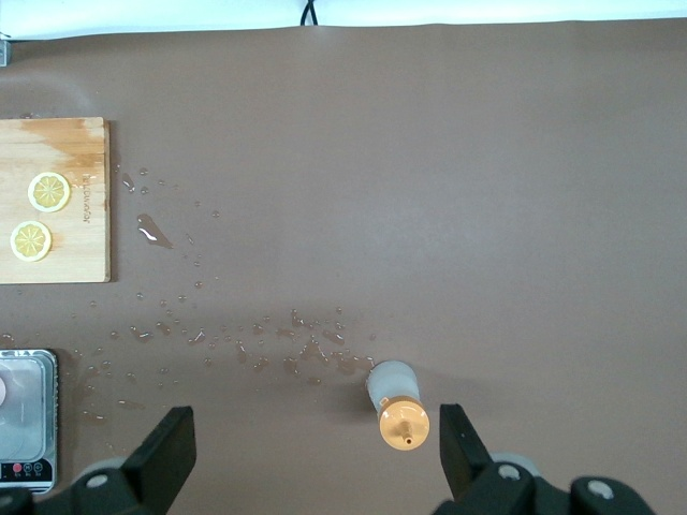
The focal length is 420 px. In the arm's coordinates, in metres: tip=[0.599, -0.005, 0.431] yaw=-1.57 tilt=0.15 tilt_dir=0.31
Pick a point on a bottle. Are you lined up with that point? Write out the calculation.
Bottle: pixel (392, 381)
Where the gripper would land: (350, 308)
Offset right in the image ≈ 0.053 m
Offset up in the image ≈ -0.084 m
Image right, in the arm's axes = (cos(yaw), sin(yaw)) = (cos(-1.57), sin(-1.57)) = (0.001, -1.000)
Image up, in the arm's axes = (-sin(yaw), cos(yaw)) = (1.000, 0.001)
Move = offset right × image right + offset up × image up = 0.053 × (0.001, -1.000) + (-0.084) × (1.000, 0.001) = (-0.084, -0.053) m
New position = tip + move = (0.599, -0.005) + (-0.084, -0.053) = (0.515, -0.058) m
Length of the move = √((-0.084)² + (-0.053)²) = 0.099 m
Lined up (within 0.02 m)? 0.099 ≥ 0.02, so no
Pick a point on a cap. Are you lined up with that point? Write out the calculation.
Cap: pixel (404, 421)
Where the gripper would land: (350, 308)
Offset right in the image ≈ 0.060 m
Offset up in the image ≈ -0.105 m
Image right, in the arm's axes = (cos(yaw), sin(yaw)) = (cos(-1.57), sin(-1.57)) = (0.001, -1.000)
Image up, in the arm's axes = (-sin(yaw), cos(yaw)) = (1.000, 0.001)
Move = offset right × image right + offset up × image up = 0.060 × (0.001, -1.000) + (-0.105) × (1.000, 0.001) = (-0.105, -0.060) m
New position = tip + move = (0.599, -0.005) + (-0.105, -0.060) = (0.494, -0.065) m
Length of the move = √((-0.105)² + (-0.060)²) = 0.121 m
Lined up (within 0.02 m)? 0.121 ≥ 0.02, so no
